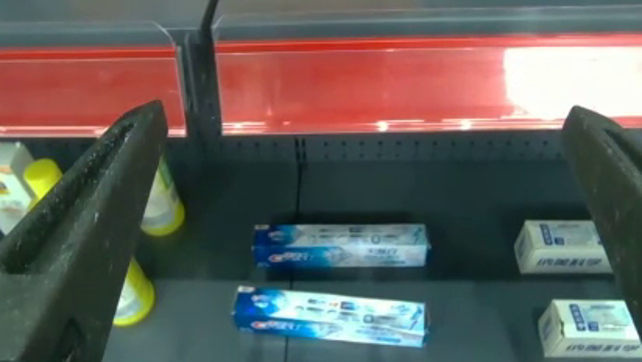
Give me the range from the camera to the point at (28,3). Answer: 23.4 centimetres
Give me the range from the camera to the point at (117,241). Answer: 9.8 centimetres
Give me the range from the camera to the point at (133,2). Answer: 23.1 centimetres
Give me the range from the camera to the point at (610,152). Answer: 10.4 centimetres
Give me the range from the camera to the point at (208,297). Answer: 59.1 centimetres
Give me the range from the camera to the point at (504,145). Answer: 69.4 centimetres
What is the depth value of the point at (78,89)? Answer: 22.5 centimetres
